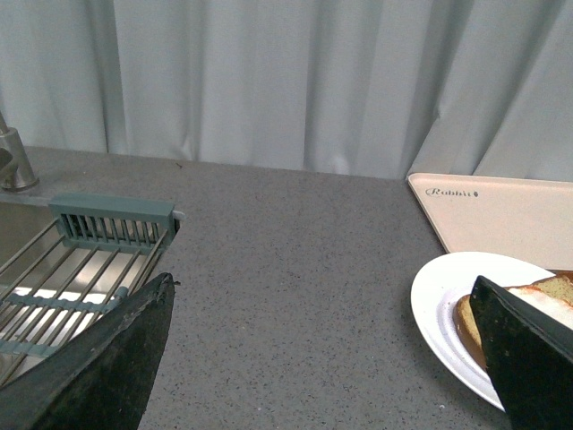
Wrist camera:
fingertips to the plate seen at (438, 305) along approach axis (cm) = 22.2
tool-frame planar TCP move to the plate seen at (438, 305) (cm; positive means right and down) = [16.3, 21.4]
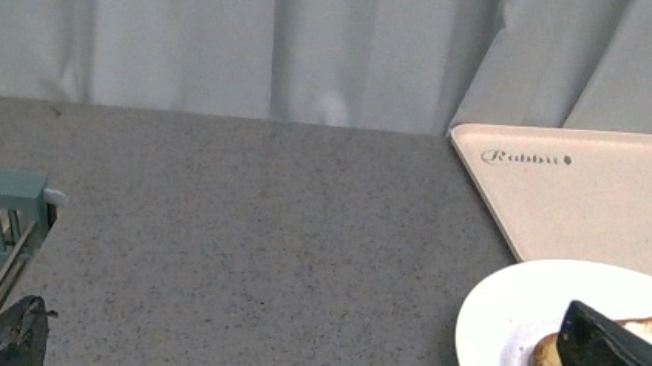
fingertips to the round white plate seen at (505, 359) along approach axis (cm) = 21.8
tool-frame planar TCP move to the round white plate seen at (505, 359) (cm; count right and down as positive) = [16.4, 21.7]
